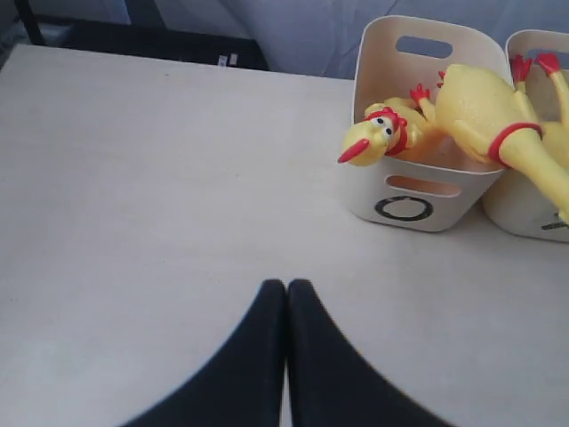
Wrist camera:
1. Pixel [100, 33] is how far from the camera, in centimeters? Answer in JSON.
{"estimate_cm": 100.5}
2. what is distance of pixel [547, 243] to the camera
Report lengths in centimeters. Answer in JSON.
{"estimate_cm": 56.2}
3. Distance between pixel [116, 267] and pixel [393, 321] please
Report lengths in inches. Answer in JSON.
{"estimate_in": 12.7}
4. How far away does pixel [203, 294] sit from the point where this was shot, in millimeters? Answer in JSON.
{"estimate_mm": 500}
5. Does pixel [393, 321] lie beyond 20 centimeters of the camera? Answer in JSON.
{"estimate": true}
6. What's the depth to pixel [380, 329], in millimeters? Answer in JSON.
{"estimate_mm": 489}
